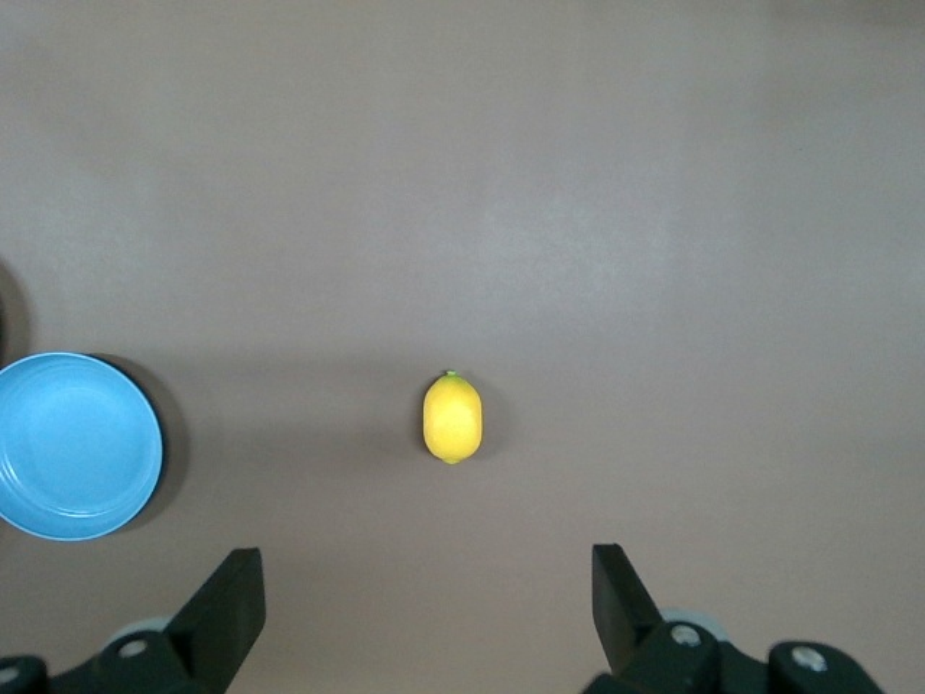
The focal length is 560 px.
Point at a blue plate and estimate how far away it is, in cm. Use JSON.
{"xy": [81, 447], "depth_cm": 58.6}
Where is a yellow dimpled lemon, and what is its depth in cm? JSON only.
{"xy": [451, 401], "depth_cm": 54.6}
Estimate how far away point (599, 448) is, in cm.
60.6
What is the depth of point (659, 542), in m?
0.616
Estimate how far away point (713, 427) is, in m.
0.606
